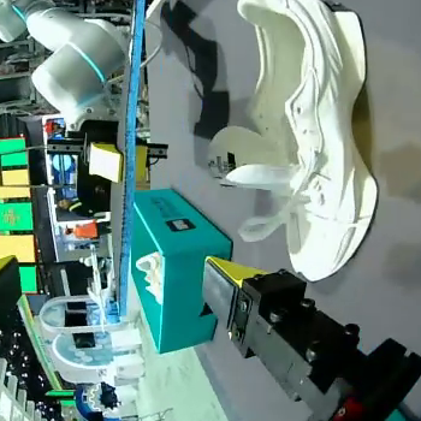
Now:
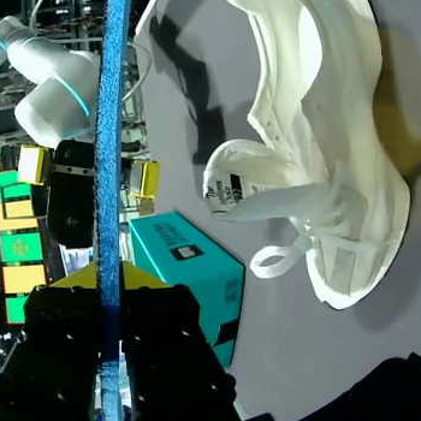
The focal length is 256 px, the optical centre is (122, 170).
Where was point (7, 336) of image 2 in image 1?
out of view
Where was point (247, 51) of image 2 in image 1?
[251, 49]
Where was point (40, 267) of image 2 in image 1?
[29, 237]
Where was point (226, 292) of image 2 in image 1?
hidden
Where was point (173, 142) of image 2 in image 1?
[174, 122]
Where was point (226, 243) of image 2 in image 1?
[217, 219]
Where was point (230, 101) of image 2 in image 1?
[231, 91]
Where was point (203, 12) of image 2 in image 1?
[215, 8]
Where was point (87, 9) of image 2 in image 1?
out of view
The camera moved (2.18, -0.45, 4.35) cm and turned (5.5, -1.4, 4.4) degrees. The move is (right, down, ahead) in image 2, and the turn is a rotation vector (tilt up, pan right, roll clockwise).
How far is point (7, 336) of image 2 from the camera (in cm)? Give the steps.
In image 1: out of view, so can't triangulate
Estimated depth ≈ 549.5 cm
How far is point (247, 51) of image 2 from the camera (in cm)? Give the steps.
In image 1: (251, 49)
Lens distortion: too large to triangulate
Estimated depth ≈ 29.6 cm
